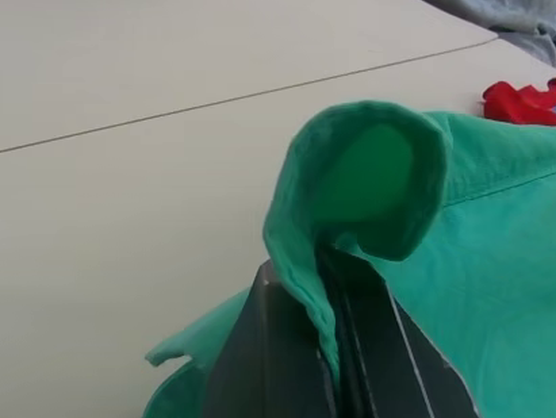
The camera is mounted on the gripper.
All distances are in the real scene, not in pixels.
Measured point to point, point 348,355 and point 211,382 are 17 millimeters apart.
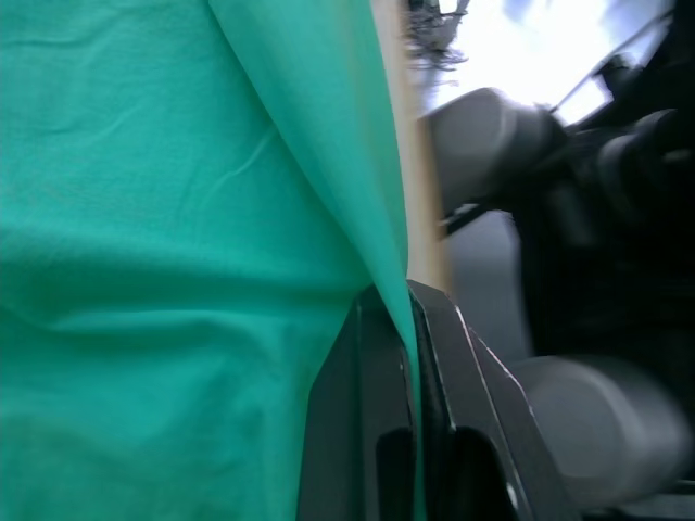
Measured point to point, point 166,227 and point 266,267 are 25 millimeters apart.
